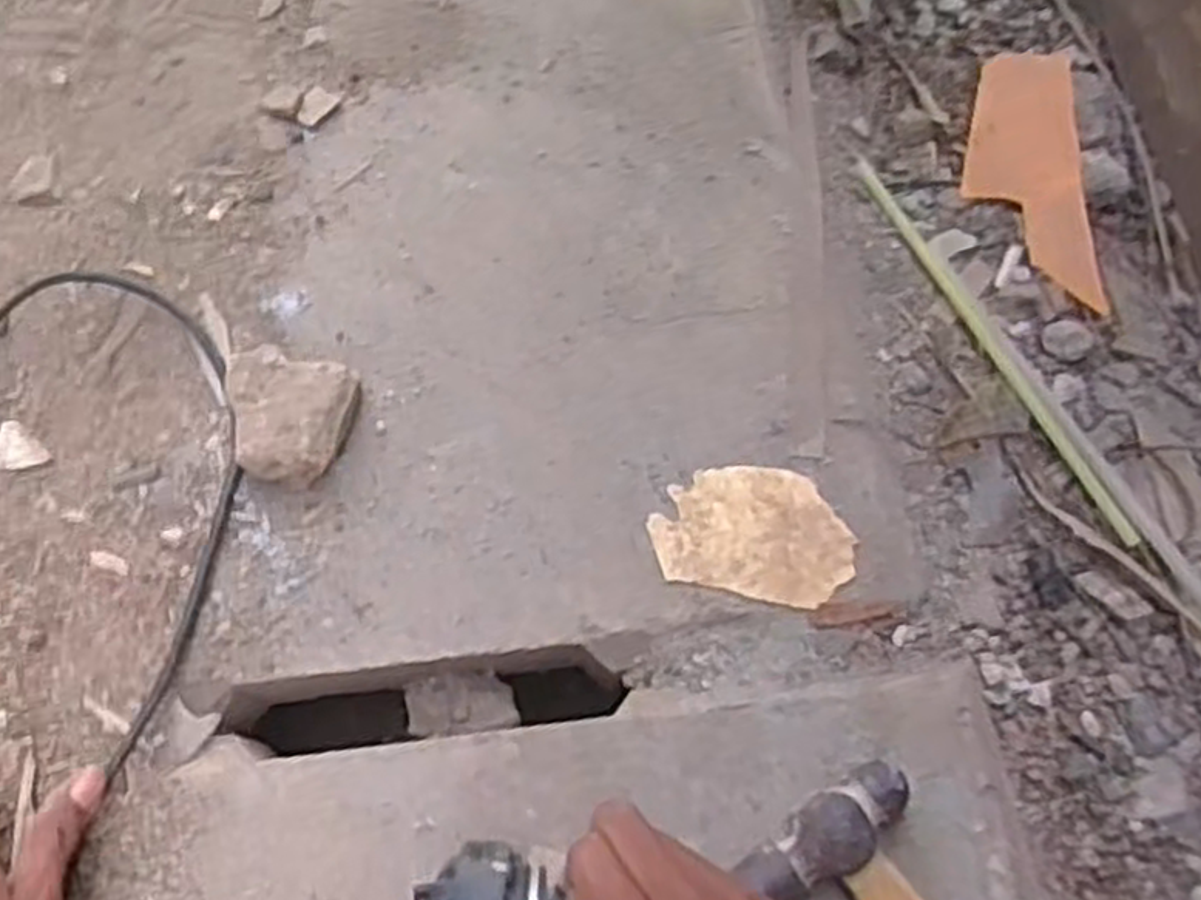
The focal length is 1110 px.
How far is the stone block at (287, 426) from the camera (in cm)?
57.5
